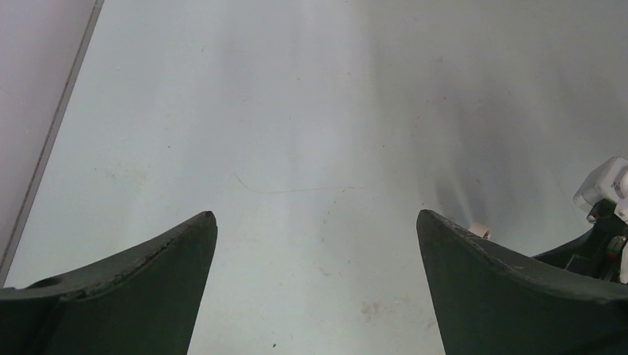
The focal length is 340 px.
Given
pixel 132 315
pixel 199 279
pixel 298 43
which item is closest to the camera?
pixel 132 315

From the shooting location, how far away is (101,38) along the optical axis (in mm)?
508

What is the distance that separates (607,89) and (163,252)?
674 millimetres

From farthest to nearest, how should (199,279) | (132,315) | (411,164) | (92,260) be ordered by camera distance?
1. (411,164)
2. (92,260)
3. (199,279)
4. (132,315)

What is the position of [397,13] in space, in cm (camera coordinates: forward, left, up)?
(56.0, -14.0, 27.4)

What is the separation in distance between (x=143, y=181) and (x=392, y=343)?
34.4 cm

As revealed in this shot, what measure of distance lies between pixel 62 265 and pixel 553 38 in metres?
0.78

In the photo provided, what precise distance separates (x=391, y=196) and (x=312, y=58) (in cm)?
24.0

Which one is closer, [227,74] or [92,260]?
[92,260]

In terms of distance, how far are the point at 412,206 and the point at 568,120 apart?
0.944 ft

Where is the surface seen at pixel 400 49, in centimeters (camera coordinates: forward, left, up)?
(52.7, -13.5, 20.0)

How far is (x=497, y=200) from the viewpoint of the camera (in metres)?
0.43

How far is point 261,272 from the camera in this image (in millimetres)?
382

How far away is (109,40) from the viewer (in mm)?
507

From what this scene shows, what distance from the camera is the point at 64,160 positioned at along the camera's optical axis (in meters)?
0.43

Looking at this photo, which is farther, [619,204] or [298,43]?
[298,43]

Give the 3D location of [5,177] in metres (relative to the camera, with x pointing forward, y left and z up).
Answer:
(0.416, 0.371, 0.000)

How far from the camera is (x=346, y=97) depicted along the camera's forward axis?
19.04 inches

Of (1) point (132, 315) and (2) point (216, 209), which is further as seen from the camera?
(2) point (216, 209)

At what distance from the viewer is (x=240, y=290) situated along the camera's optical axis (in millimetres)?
374

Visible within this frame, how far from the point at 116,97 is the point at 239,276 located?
0.984 ft

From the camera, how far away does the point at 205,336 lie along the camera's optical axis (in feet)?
1.16

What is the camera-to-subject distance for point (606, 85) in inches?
20.47
